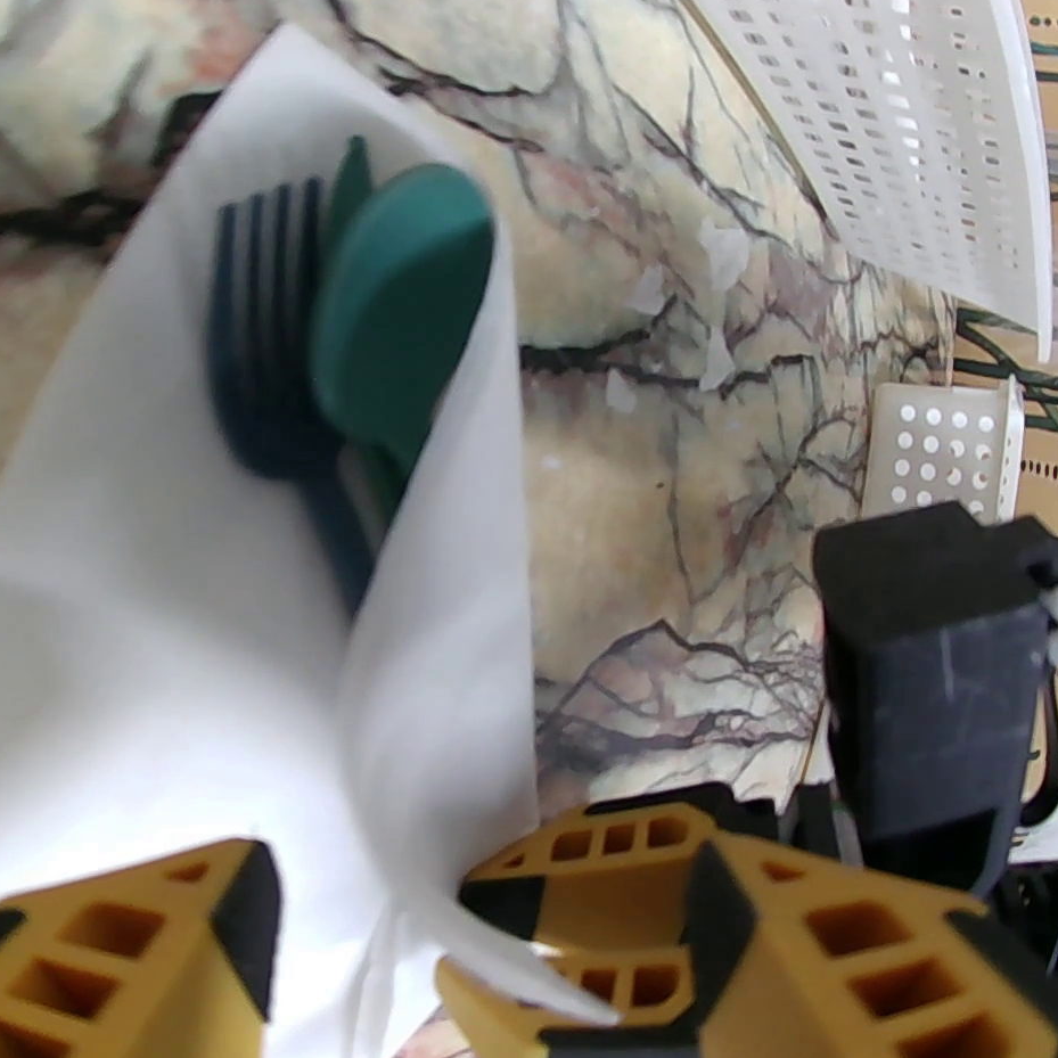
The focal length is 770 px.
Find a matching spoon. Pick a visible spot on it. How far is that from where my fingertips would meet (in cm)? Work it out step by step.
Where the fingertips would meet: at (446, 851), depth ≈ 9.2 cm
Matching spoon: at (400, 312), depth ≈ 12.0 cm
Ahead = object depth - fingertip depth = 12.0 - 9.2 = 2.8 cm
Right of the fingertips ≈ -0.9 cm
Down from the fingertips ≈ -7.6 cm
Straight-line distance = √(ahead² + right² + down²) = √(2.8² + (-0.9)² + (-7.6)²) = 8.1 cm
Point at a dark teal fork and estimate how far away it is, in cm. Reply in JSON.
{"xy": [264, 327], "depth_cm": 11.8}
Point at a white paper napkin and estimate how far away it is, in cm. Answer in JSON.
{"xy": [166, 672], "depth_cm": 11.3}
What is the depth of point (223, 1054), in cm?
6.3
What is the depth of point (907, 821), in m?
0.099
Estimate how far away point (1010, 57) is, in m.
0.117
